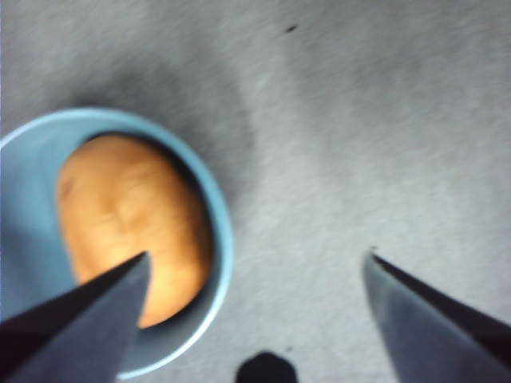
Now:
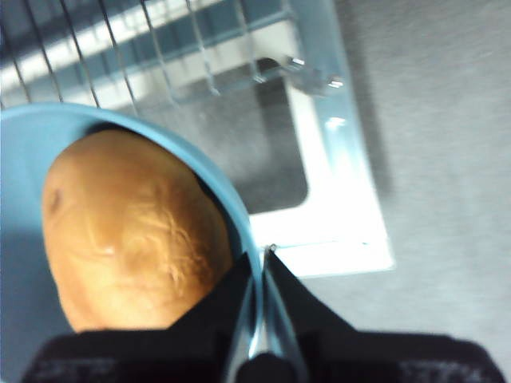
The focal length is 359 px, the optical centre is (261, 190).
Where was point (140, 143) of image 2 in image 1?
moved
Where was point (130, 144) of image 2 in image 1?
moved
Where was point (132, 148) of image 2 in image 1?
moved
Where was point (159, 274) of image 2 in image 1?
moved
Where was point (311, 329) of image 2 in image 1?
on the gripper
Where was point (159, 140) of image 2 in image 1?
moved
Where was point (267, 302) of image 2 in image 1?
on the gripper
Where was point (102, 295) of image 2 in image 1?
moved
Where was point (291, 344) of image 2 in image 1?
on the gripper
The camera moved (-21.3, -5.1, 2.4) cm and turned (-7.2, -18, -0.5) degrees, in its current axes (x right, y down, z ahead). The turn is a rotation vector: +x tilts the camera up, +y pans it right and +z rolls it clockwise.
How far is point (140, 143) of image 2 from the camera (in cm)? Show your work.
Match in image 1: it moved, so can't triangulate
Depth by eye ≈ 12.6 cm
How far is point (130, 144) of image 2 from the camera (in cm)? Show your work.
Match in image 1: it moved, so can't triangulate
Depth by eye ≈ 12.5 cm
